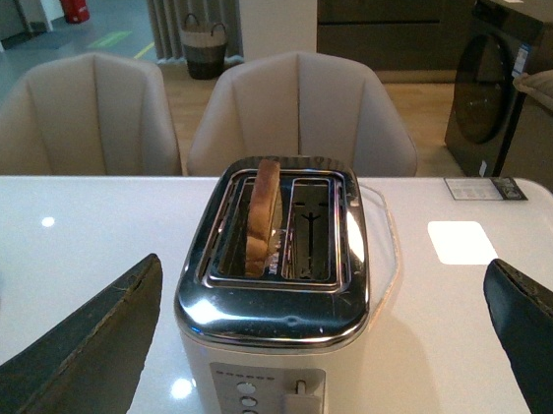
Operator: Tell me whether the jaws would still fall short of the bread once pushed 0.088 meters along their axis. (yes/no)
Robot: Yes.
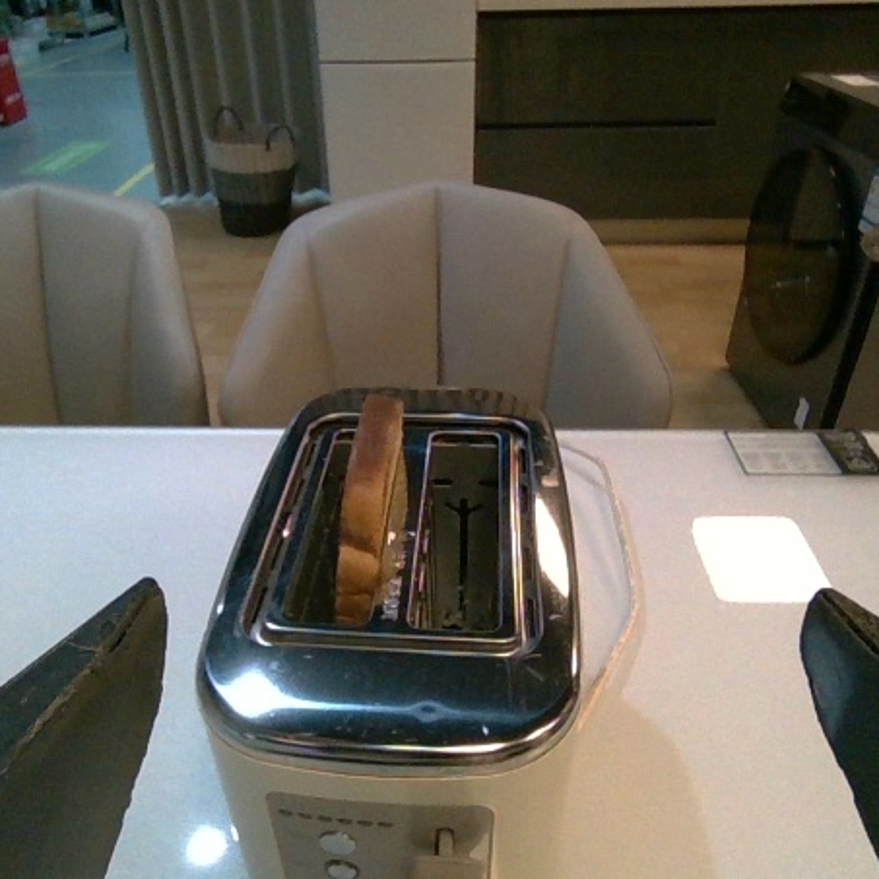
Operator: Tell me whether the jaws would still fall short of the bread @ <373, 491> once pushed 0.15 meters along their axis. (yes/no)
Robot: Yes.
